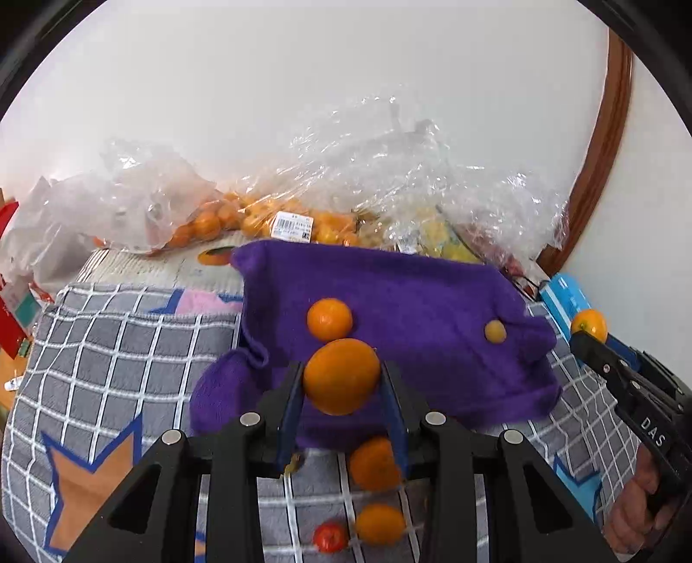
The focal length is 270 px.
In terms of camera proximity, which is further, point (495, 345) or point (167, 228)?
point (495, 345)

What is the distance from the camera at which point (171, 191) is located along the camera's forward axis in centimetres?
22.0

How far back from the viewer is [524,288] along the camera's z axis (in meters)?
0.382

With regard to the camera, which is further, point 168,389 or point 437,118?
point 437,118

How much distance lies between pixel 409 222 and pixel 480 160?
0.214 metres

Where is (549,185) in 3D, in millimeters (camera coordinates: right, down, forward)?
(473, -262, 422)

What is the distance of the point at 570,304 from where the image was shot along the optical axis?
310mm

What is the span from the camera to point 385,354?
0.249m

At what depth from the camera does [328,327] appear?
0.232 metres

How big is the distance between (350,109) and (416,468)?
0.339 metres

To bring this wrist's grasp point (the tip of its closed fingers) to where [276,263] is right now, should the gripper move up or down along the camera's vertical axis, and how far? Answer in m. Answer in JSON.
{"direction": "up", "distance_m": 0.075}

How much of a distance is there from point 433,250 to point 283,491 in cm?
34.1

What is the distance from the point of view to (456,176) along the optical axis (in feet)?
1.060

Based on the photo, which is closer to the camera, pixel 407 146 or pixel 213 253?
pixel 213 253

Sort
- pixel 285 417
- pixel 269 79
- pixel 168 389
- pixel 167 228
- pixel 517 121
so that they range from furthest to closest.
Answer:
pixel 517 121 > pixel 269 79 > pixel 167 228 > pixel 168 389 > pixel 285 417

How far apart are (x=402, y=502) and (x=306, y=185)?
36.5 cm

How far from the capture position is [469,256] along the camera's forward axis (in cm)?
36.7

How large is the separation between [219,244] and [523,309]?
41.9cm

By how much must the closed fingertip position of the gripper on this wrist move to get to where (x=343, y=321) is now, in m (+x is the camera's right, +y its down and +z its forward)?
(0.002, -0.017, 0.105)

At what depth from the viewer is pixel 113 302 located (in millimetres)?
212

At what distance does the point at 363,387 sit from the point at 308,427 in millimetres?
75

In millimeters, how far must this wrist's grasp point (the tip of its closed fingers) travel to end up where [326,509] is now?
113

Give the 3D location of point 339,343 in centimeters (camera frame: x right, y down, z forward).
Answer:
(-0.1, 1.8, 11.4)

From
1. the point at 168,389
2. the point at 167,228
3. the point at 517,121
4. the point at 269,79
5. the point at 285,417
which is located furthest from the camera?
the point at 517,121

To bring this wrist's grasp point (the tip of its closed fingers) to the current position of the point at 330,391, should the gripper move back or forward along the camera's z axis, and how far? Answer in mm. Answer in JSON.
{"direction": "back", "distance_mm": 27}

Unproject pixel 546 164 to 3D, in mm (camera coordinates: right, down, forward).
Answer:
(438, -292, 387)

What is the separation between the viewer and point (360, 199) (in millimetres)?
356
